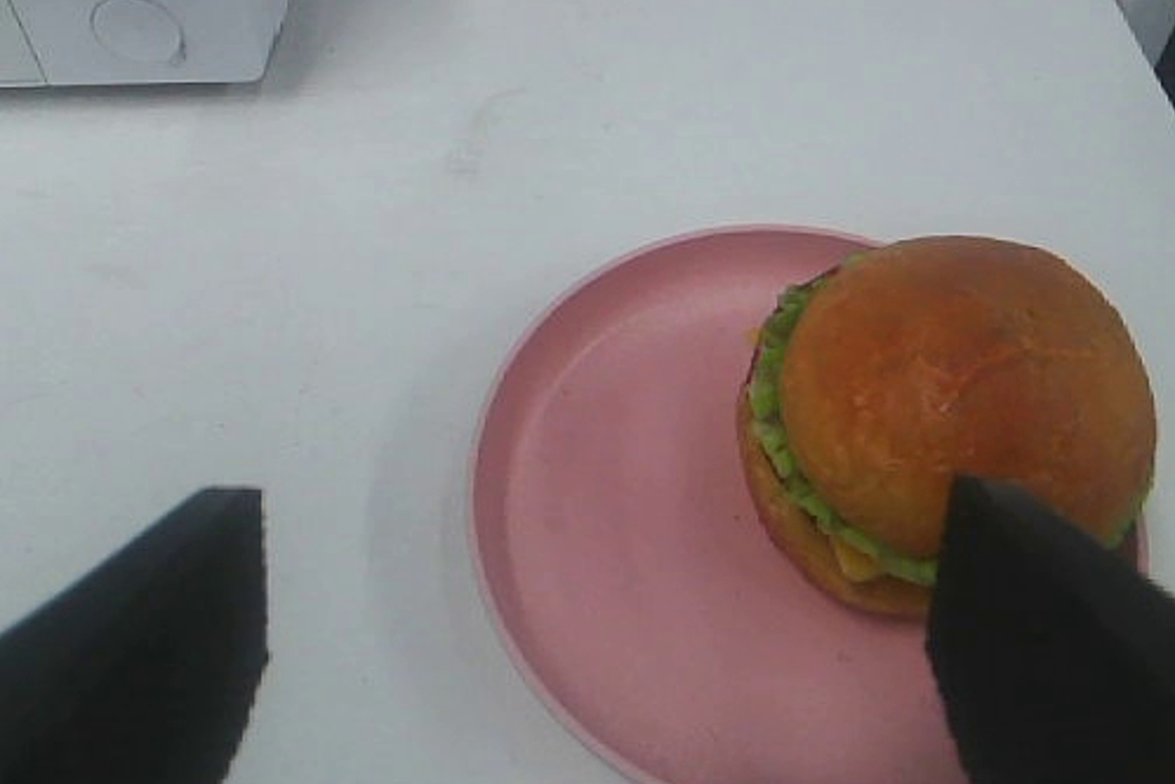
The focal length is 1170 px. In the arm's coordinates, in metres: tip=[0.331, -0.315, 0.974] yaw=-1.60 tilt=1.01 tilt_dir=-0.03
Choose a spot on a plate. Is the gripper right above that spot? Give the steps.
Plate: pixel (625, 568)
Where the gripper would land: below the picture
Error right in the picture ≈ 0.014 m
Error up in the picture ≈ 0.100 m
Picture right, in the arm's axes = (cos(yaw), sin(yaw)) = (cos(-1.60), sin(-1.60)) = (-0.029, -1.000)
Picture up, in the arm's axes = (-sin(yaw), cos(yaw)) = (1.000, -0.029)
Move = error right · picture right + error up · picture up = 0.014 · (-0.029, -1.000) + 0.100 · (1.000, -0.029) = (0.100, -0.017) m
New position = tip + move = (0.331, -0.315) + (0.100, -0.017) = (0.431, -0.332) m
Length of the move = √(0.100² + (-0.017)²) = 0.101 m
Lined up (within 0.02 m)? 0.101 ≥ 0.02, so no
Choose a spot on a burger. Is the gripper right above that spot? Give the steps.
Burger: pixel (943, 382)
Where the gripper would land: below the picture
Error right in the picture ≈ 0.095 m
Error up in the picture ≈ 0.113 m
Picture right, in the arm's axes = (cos(yaw), sin(yaw)) = (cos(-1.60), sin(-1.60)) = (-0.029, -1.000)
Picture up, in the arm's axes = (-sin(yaw), cos(yaw)) = (1.000, -0.029)
Move = error right · picture right + error up · picture up = 0.095 · (-0.029, -1.000) + 0.113 · (1.000, -0.029) = (0.110, -0.098) m
New position = tip + move = (0.331, -0.315) + (0.110, -0.098) = (0.441, -0.413) m
Length of the move = √(0.110² + (-0.098)²) = 0.147 m
Lined up (within 0.02 m)? 0.147 ≥ 0.02, so no
